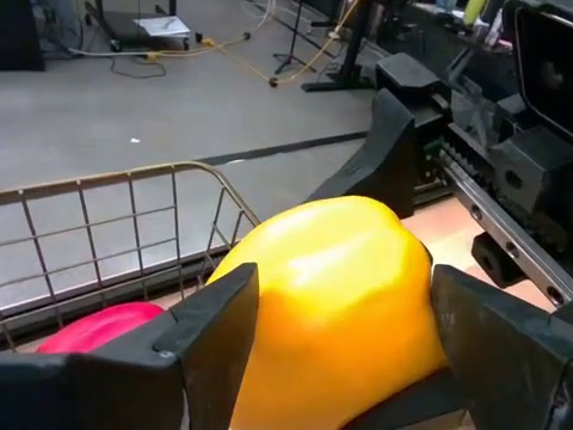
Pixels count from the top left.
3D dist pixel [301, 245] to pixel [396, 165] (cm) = 6
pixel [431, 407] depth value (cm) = 10
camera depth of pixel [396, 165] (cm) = 15
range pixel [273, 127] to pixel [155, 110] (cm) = 74
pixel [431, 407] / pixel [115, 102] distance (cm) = 269
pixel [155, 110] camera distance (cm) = 246
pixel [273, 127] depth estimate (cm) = 258
